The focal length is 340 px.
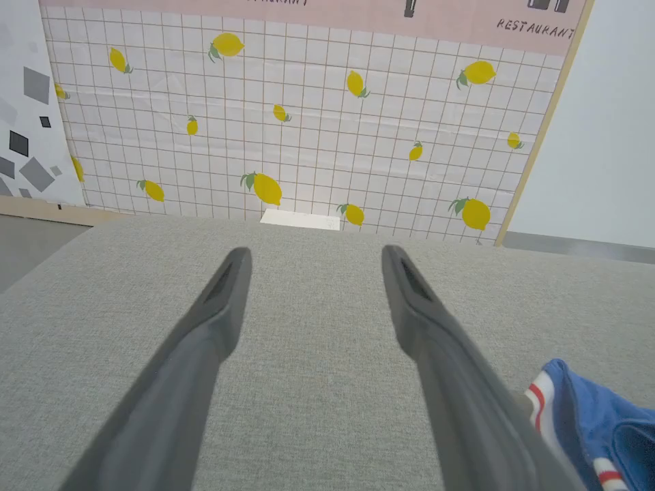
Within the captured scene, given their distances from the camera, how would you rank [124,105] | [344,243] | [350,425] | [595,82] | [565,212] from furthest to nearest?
[565,212] → [595,82] → [124,105] → [344,243] → [350,425]

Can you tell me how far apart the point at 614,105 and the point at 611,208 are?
34.8cm

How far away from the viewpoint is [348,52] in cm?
75.2

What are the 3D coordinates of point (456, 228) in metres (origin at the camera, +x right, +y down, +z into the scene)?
(0.370, -0.053, 0.976)

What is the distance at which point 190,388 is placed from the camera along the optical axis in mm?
66

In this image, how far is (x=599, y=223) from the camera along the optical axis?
3.826ft

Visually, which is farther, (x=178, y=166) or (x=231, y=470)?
(x=178, y=166)

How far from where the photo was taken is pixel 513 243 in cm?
119.9

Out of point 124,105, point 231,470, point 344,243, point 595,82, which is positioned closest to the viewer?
point 231,470

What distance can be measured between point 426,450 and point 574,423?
3.48 inches

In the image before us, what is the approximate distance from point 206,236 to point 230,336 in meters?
0.336

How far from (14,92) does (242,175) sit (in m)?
0.656

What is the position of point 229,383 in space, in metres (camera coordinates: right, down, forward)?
(-0.067, 0.094, 0.224)

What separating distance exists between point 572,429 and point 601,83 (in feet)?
3.702

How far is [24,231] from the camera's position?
0.955 metres

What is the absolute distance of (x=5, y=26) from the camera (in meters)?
0.711

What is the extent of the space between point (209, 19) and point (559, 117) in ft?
3.302

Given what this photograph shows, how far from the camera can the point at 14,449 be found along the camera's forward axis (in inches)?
6.81

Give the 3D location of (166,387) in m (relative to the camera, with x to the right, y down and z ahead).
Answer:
(-0.031, 0.027, 0.062)

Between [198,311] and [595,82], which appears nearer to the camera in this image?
[198,311]

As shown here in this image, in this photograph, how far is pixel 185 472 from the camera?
0.200 feet

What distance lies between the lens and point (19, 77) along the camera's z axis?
0.774m

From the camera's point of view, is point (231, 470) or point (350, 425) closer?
point (231, 470)
